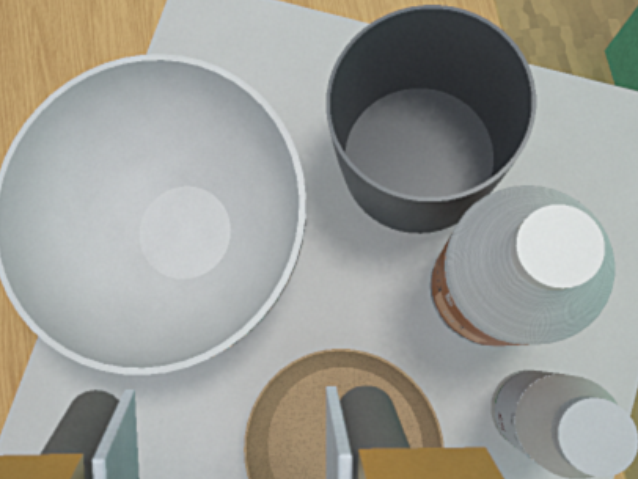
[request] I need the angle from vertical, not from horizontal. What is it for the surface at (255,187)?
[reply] ~44°.
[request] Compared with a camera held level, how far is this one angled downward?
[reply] ~80°.
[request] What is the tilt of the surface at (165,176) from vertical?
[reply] ~51°.
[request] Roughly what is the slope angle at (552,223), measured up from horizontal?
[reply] ~0°.
